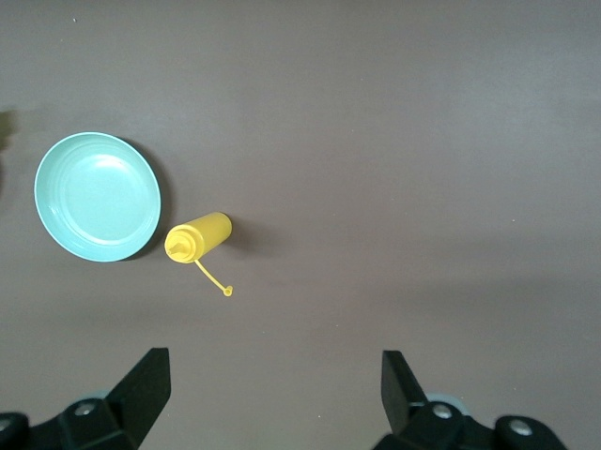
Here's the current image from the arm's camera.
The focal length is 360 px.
Operator: Work out how far point <223, 200> is from the camera's viewpoint. Measure in centimetres.
Robot: approximately 56.6 centimetres
Operator: Camera distance of point <70, 335>, in centimetres?
Robot: approximately 62.3 centimetres
Operator: does the camera sit more than 20 centimetres from point <463, 320>
Return a boolean.
Robot: true
Operator: Which one's further back, point <516, 67> or point <26, 217>?
Robot: point <26, 217>
